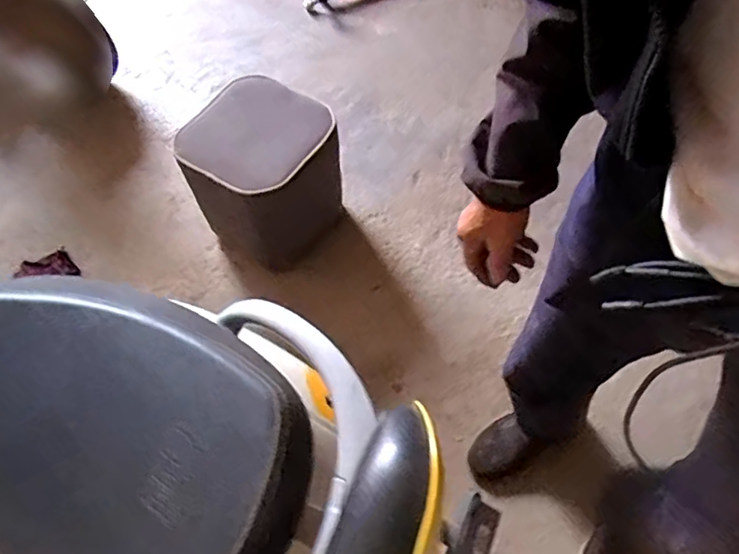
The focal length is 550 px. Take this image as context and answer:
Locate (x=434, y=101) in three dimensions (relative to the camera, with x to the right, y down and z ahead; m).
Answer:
(0.202, -0.544, 1.710)

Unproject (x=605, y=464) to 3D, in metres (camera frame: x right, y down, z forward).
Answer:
(0.466, 0.369, 1.111)

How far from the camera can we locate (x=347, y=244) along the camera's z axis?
4.601ft

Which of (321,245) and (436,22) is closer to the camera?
(321,245)

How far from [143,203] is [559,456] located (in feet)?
3.79

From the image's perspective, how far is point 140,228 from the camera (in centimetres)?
138.9

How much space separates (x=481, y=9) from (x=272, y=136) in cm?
105.8

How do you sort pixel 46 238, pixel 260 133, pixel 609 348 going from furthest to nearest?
pixel 46 238
pixel 260 133
pixel 609 348

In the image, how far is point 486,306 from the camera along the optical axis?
4.362ft

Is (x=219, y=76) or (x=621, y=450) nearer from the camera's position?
(x=621, y=450)

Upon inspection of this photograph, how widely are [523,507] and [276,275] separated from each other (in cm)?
75.9

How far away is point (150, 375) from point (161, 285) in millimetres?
910

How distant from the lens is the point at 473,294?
1349 millimetres

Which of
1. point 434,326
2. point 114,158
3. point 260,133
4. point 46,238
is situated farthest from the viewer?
point 114,158

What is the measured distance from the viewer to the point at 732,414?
0.59 metres

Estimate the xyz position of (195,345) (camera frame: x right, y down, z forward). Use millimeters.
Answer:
(-158, 62, 499)

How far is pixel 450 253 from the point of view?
1.41 meters

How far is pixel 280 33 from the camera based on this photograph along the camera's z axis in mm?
1832

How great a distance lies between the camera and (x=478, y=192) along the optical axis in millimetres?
509

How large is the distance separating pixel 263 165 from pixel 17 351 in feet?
2.42

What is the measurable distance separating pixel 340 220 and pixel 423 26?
89.4 cm

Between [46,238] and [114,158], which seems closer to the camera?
[46,238]

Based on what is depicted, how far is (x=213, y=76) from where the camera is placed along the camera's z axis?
1.78 metres
